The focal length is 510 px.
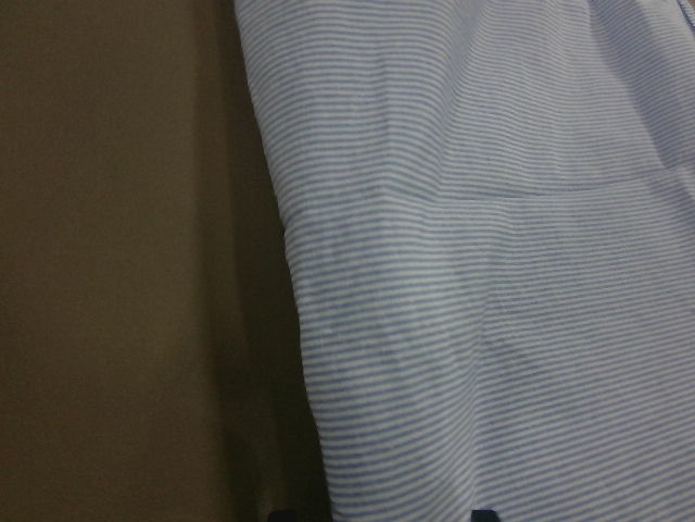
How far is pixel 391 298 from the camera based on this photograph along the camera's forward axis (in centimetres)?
15.0

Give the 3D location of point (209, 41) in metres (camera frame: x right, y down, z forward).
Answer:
(-0.051, -0.081, 0.184)

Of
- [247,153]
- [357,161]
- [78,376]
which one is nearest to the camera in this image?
[78,376]

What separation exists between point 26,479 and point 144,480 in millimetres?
28

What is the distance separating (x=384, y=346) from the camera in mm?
146

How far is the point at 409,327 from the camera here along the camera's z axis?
0.149m

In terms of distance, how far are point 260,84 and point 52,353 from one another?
104 mm

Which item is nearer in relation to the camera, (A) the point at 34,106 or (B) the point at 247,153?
(A) the point at 34,106

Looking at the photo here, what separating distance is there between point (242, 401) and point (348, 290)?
0.159 ft

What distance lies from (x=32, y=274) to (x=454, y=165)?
15.2 centimetres

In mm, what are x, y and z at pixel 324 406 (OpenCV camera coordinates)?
(-7, 41, 145)

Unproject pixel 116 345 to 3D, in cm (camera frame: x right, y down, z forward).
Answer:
(-6.6, 2.3, 14.4)

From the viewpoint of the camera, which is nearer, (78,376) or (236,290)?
(78,376)

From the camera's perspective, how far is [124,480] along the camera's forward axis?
13.6 centimetres

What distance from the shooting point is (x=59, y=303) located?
0.140 meters

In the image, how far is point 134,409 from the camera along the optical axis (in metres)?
0.142

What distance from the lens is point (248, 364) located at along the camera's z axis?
16.1cm

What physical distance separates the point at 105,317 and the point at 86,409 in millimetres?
26

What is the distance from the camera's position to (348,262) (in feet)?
0.496

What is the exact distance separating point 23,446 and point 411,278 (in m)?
0.113

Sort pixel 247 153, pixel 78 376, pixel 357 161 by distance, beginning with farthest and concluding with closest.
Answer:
pixel 247 153, pixel 357 161, pixel 78 376

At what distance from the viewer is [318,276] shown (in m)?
0.151

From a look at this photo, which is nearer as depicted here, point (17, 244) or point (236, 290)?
point (17, 244)
